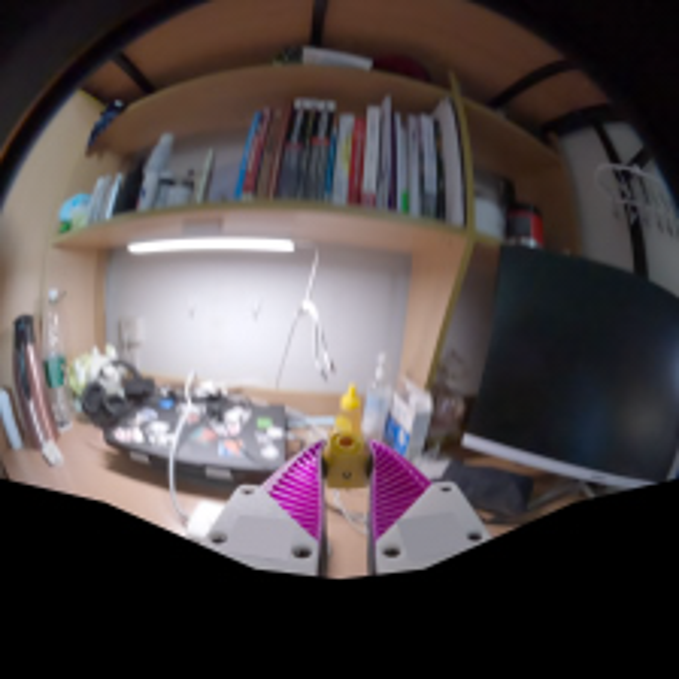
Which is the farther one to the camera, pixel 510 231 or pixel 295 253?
pixel 295 253

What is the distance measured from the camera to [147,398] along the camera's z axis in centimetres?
48.6

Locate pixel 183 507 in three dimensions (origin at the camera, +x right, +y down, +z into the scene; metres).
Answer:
(-0.239, 0.258, 0.284)

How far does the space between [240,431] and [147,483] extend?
0.219 m

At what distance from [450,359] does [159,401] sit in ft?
2.187

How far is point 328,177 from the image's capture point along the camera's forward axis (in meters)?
0.406

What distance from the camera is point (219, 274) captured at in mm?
713

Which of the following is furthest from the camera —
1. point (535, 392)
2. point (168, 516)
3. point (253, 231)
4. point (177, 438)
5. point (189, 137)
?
point (189, 137)

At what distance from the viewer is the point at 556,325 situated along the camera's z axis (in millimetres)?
314

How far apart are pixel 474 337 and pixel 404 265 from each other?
0.340 meters

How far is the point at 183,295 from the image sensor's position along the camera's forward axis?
70.6 centimetres

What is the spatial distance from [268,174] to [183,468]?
1.656ft

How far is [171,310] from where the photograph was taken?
707 mm

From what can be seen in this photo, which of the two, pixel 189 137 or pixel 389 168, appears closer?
pixel 389 168

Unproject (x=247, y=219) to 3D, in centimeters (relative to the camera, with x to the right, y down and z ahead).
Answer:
(-15.6, -20.0, 39.5)

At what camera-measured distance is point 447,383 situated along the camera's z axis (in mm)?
567

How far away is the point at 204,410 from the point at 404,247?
0.564m

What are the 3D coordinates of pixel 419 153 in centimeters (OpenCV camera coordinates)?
(15.1, -35.2, 39.4)

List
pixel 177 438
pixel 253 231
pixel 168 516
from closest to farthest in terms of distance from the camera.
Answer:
pixel 168 516
pixel 177 438
pixel 253 231

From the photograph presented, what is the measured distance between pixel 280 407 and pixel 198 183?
490mm

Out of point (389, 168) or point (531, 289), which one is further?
point (389, 168)

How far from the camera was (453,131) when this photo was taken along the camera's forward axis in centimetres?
34.5

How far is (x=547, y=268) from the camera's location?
12.69 inches
